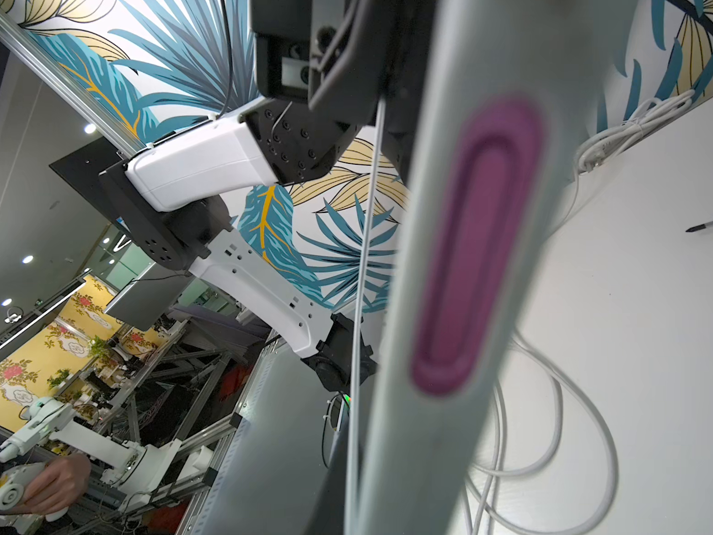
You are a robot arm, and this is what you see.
What's the distance from my viewpoint to the point at (662, 82)? (Unit: centimetres) Just the number.
48.2
quick q: the point at (633, 93) farther from cam than the point at (257, 115)?
yes
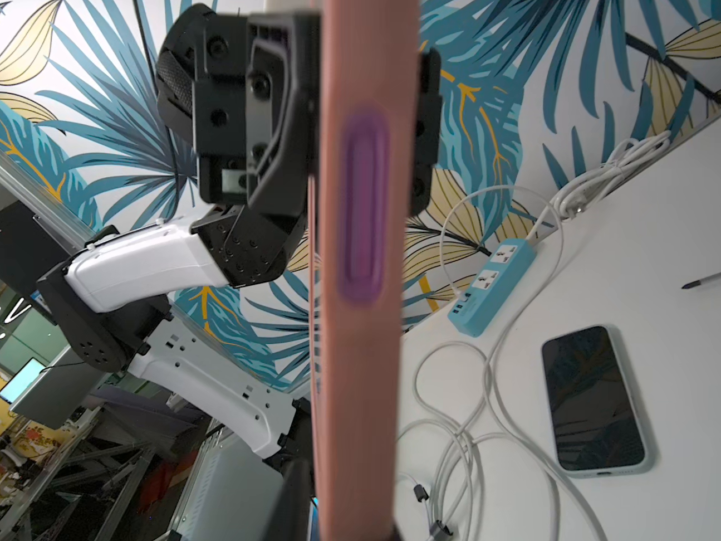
What's the distance from my viewpoint to the point at (239, 238)? (Unit: centimetres) Just the number.
28.7
quick q: the point at (591, 454) farther from cam than the point at (445, 355)?
no
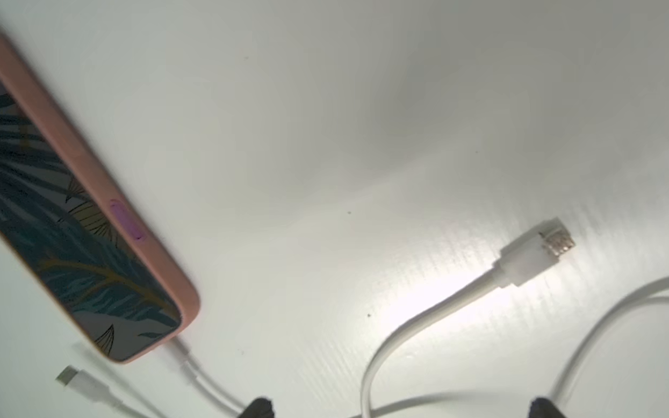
What's the distance from my viewpoint to the point at (469, 239)? (Unit: centimetres) Just the number.
12.7
quick q: the point at (259, 407) farther from cam than the point at (211, 367)?
no
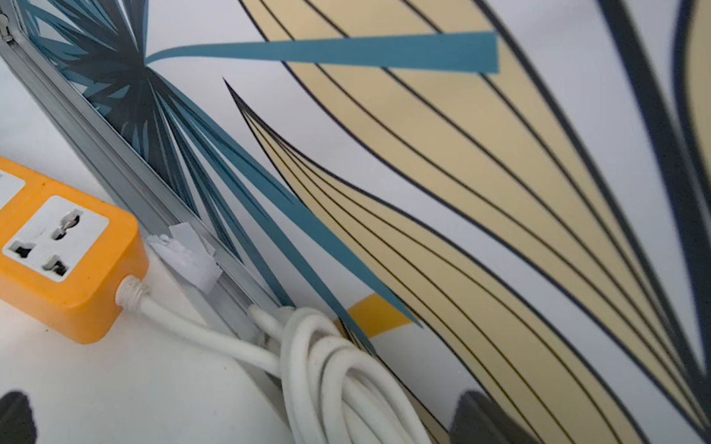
What's the distance from my viewpoint to the point at (591, 159)? (Unit: centimetres) Just the number.
11.1
quick q: the point at (25, 19) farther from cam than the point at (272, 208)?
yes
